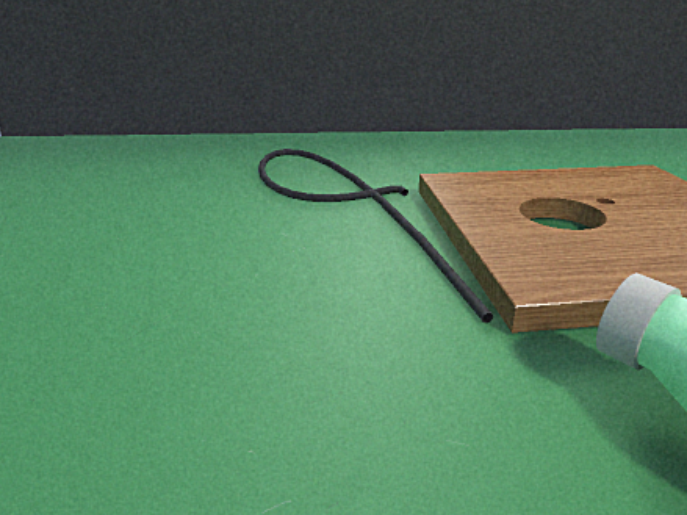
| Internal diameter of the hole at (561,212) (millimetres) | 48 mm |
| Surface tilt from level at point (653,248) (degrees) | 0° |
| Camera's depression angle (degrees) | 28° |
